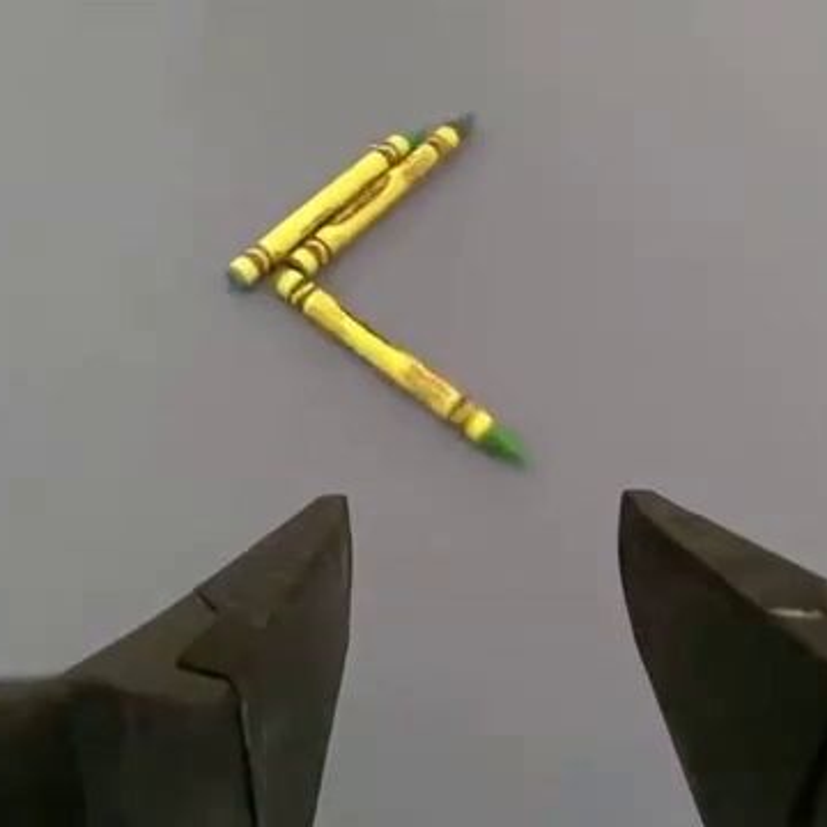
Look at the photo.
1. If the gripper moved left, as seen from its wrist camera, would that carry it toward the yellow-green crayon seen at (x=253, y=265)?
Yes
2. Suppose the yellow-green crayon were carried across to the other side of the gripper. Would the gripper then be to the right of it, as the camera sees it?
No
